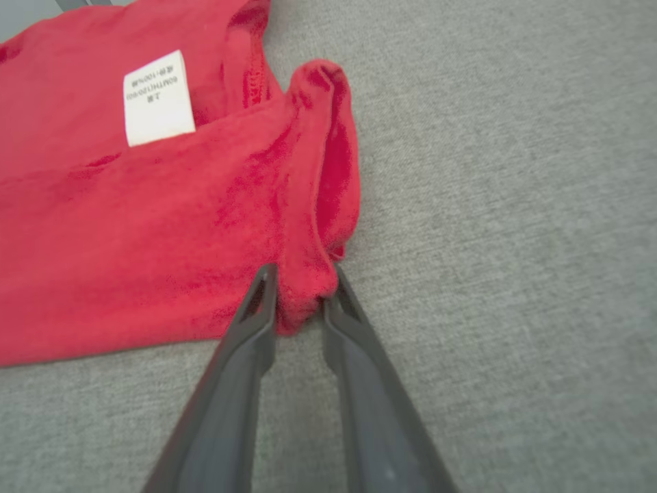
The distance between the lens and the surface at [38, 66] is 179 millimetres.
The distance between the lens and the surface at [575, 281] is 98 millimetres.
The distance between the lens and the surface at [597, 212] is 107 millimetres.
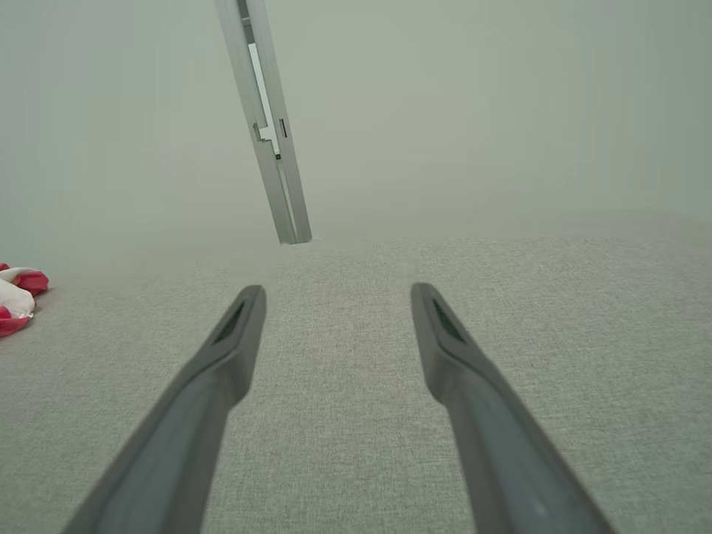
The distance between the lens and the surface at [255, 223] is 802 millimetres.
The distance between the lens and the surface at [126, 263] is 849 millimetres.
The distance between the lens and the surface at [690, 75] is 657 millimetres.
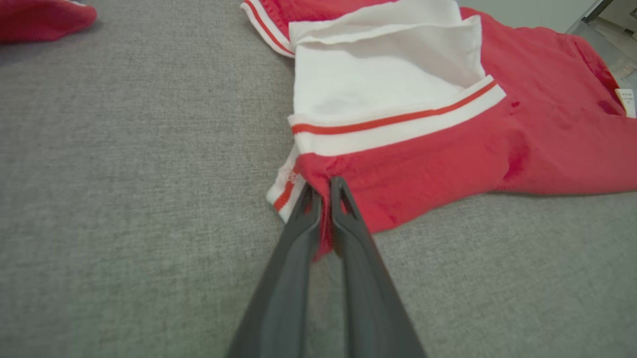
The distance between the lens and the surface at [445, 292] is 97 millimetres.
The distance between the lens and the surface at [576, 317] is 108 millimetres.
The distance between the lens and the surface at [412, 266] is 99 millimetres.
